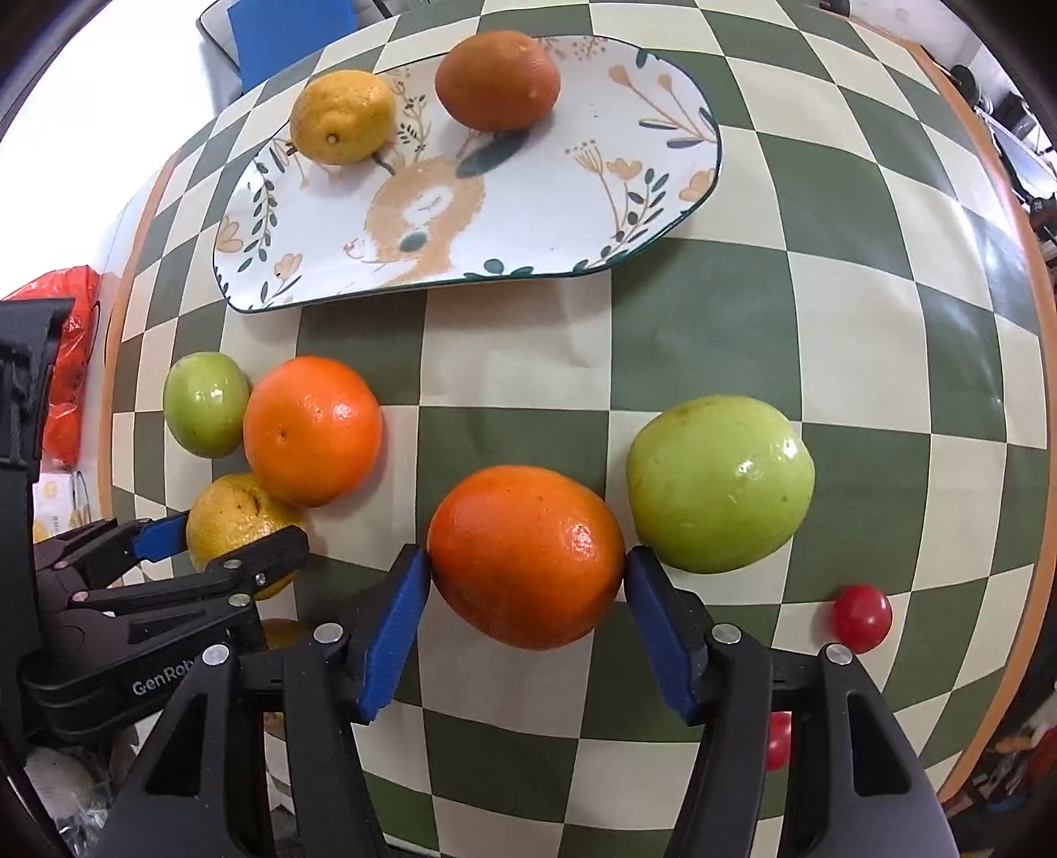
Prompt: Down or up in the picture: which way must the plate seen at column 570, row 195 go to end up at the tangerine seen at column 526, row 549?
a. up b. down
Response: b.

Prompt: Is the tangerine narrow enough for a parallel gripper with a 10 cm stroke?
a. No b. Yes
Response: b.

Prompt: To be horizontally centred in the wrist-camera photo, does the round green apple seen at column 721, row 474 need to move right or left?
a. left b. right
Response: a.

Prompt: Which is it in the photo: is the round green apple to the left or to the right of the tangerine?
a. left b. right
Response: b.

